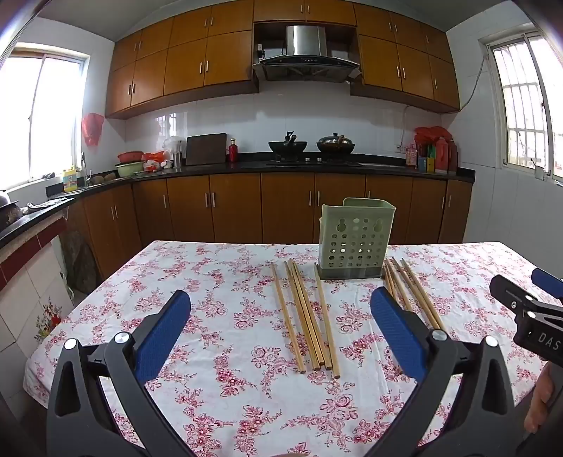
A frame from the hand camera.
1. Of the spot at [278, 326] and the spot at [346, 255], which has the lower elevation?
the spot at [278, 326]
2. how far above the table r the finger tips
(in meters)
0.144 metres
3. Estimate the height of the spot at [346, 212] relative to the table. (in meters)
0.130 metres
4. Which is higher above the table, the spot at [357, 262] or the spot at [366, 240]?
the spot at [366, 240]
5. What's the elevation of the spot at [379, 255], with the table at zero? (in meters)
0.046 metres
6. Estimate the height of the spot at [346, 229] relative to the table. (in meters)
0.099 metres
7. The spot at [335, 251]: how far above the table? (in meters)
0.056 metres
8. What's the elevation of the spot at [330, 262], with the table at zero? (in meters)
0.034 metres
